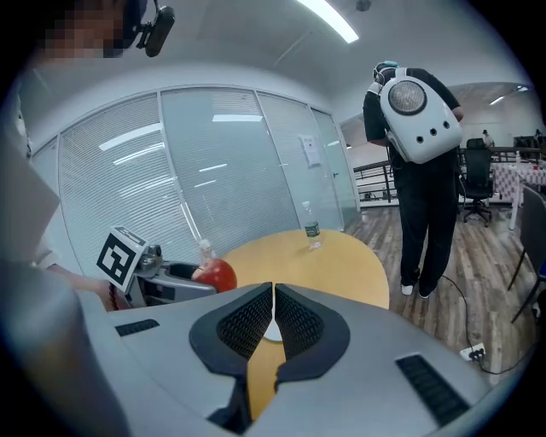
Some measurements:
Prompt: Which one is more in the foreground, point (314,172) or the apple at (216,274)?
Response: the apple at (216,274)

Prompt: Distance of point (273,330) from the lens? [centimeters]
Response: 26.7 centimeters

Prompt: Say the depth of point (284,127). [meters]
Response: 1.437 meters

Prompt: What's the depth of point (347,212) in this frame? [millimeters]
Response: 2322 millimeters

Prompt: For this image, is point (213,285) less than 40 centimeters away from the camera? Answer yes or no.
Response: yes

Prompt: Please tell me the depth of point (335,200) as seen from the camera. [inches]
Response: 81.2 inches

